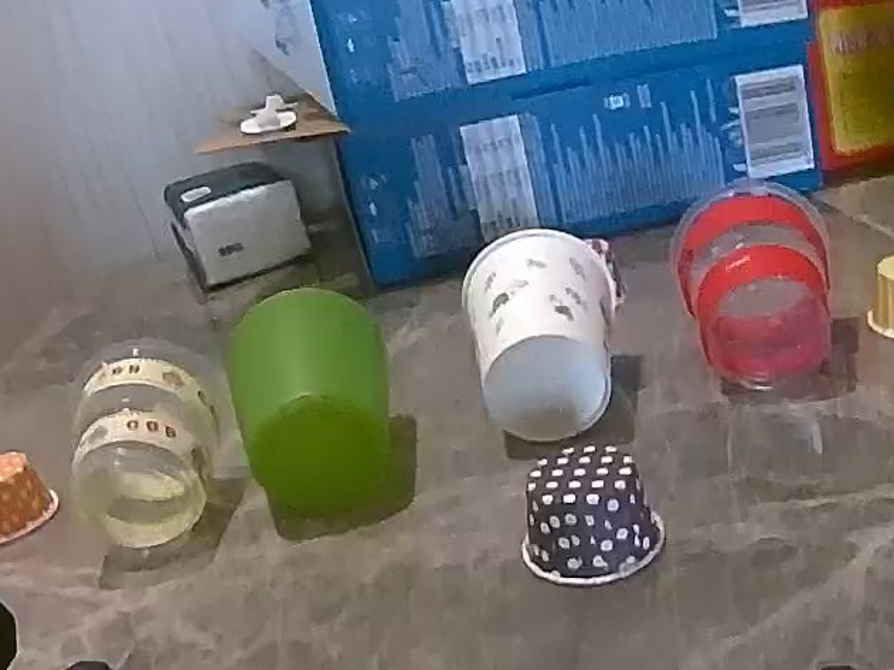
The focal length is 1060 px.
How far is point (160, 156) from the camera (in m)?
0.829
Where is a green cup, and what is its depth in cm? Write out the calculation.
Location: (310, 401)
Endpoints: (234, 410), (389, 394)
Size in the image = √((389 - 234)² + (410 - 394)²) = 156 px
Actual size ≈ 6.1 cm
Distance = focal length · actual size / size in the image = 1060 · 6.1 / 156 = 41.4 cm
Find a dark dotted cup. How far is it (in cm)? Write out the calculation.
Location: (594, 514)
Endpoints: (593, 442), (593, 587)
Size in the image = 587 - 442 = 145 px
Actual size ≈ 4.8 cm
Distance = focal length · actual size / size in the image = 1060 · 4.8 / 145 = 35.1 cm
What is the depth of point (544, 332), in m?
0.402
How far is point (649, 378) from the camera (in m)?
0.457
